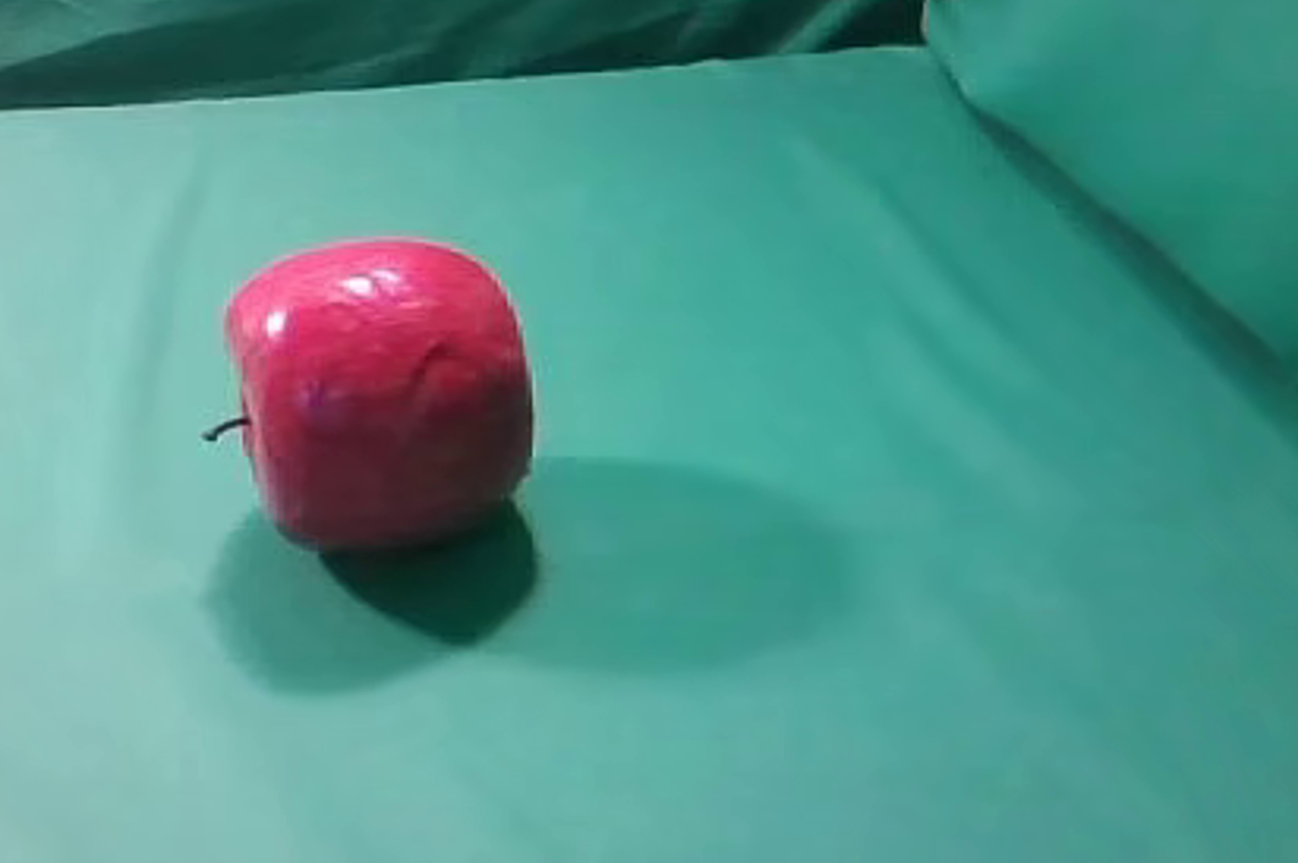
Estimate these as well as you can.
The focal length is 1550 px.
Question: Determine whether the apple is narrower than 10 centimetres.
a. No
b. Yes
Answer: b.

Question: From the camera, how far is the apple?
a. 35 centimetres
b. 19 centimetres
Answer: a.

